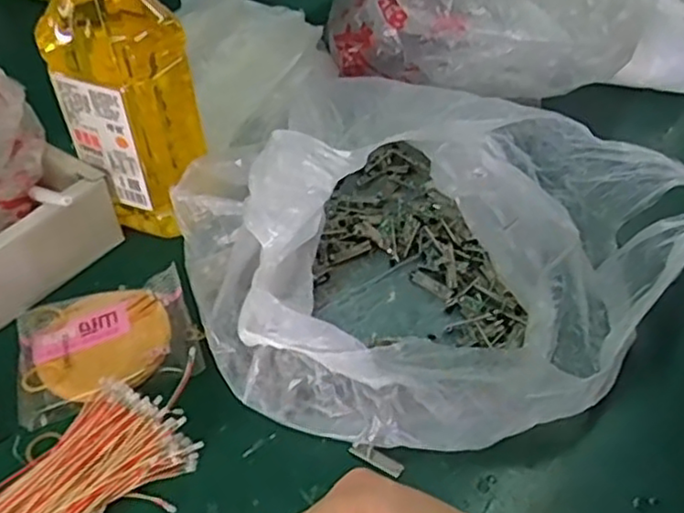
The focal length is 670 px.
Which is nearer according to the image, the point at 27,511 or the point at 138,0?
the point at 27,511

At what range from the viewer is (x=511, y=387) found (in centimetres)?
37.9

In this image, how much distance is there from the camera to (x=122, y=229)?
53.6cm

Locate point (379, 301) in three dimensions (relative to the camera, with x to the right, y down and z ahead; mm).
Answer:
(27, 32, 480)

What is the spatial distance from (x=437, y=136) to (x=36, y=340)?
302 mm

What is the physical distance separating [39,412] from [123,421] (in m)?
0.065

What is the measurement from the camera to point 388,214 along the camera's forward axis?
1.739 ft

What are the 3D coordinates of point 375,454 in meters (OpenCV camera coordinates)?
(0.019, 0.113, 0.392)

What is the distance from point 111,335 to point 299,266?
13.4cm

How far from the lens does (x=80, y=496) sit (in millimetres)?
372

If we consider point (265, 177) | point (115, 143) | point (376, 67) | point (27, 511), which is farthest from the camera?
point (376, 67)

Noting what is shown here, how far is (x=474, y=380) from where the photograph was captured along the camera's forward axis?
1.237ft

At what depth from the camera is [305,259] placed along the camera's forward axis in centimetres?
43.9

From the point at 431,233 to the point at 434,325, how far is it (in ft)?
0.266

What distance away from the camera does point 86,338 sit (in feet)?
1.485

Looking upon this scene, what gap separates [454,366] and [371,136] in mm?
166

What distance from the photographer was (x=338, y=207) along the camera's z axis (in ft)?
1.796

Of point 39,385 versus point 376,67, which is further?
point 376,67

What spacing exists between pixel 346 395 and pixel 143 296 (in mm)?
167

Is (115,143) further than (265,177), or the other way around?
(115,143)

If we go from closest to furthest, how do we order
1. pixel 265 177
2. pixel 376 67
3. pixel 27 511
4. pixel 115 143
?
pixel 27 511, pixel 265 177, pixel 115 143, pixel 376 67

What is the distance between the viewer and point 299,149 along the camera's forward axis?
42.6cm

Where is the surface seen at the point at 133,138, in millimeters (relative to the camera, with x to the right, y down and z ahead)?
(-144, -82, 468)
